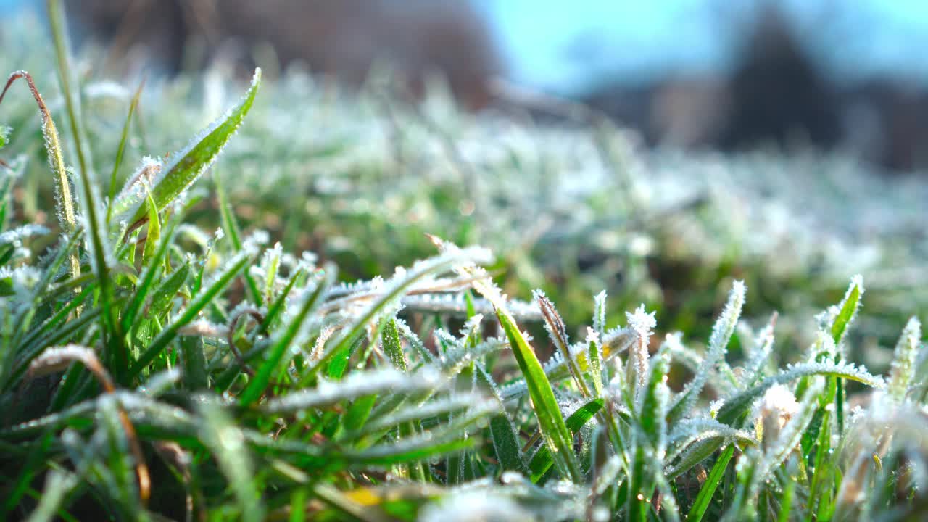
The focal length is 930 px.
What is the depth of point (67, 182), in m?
0.176
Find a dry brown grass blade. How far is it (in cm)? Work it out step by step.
Pixel: (106, 382)
Endpoints: (56, 346), (149, 497)
Span in pixels = sqrt((149 - 56)**2 + (497 - 346)**2) = 177 px
Real span ~ 2.6 cm
Depth = focal length * real span / span in pixels = 930 * 2.6 / 177 = 13.7 cm
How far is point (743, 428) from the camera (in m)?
0.173
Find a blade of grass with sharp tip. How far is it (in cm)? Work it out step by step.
Pixel: (395, 293)
Endpoints: (301, 383), (475, 247)
Span in pixels = sqrt((475 - 301)**2 + (383 - 247)**2) = 221 px
Real span ~ 3.6 cm
Depth = focal length * real span / span in pixels = 930 * 3.6 / 221 = 15.1 cm
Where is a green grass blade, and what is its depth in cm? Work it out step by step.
Pixel: (543, 402)
Endpoints: (500, 308), (576, 481)
Span in pixels = sqrt((576 - 500)**2 + (481 - 308)**2) = 189 px
Real span ~ 3.4 cm
Depth = focal length * real span / span in pixels = 930 * 3.4 / 189 = 16.7 cm
